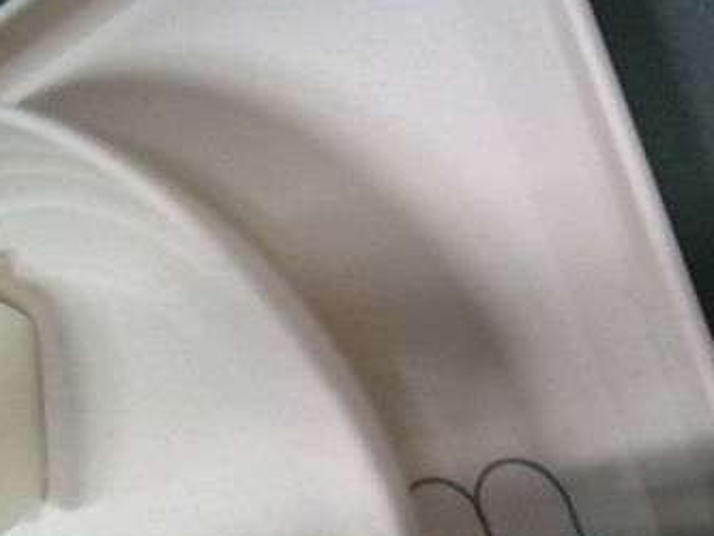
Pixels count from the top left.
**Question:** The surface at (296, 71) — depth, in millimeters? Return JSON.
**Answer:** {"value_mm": 164}

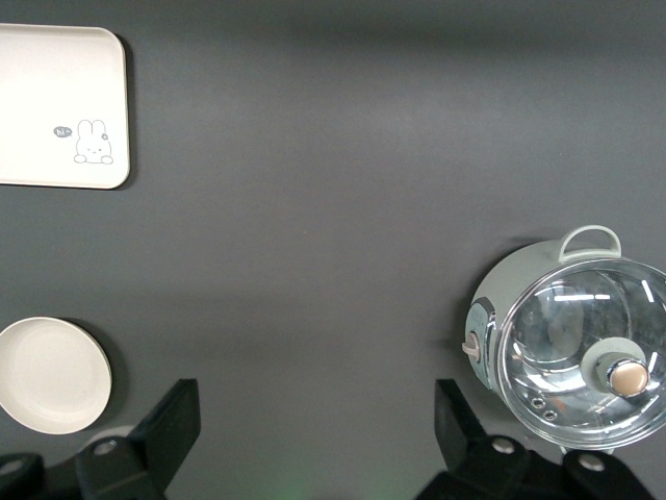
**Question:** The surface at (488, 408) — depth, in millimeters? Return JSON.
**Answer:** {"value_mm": 636}

